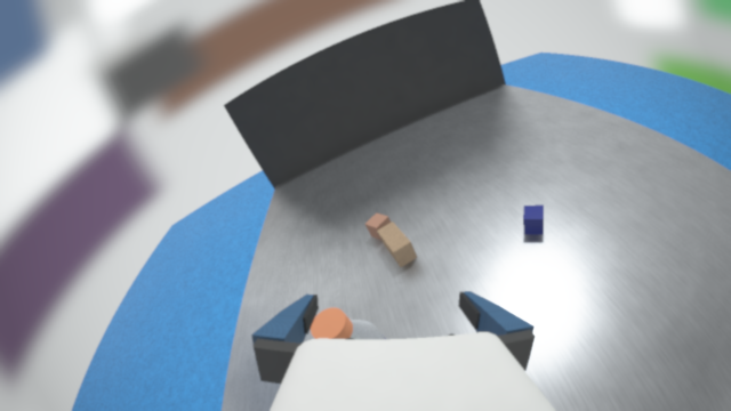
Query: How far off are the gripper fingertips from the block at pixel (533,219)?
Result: 26.8cm in a straight line.
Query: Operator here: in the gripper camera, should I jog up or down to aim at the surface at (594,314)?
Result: Move the hand down.
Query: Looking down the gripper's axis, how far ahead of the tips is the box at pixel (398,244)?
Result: Still 23.7cm.
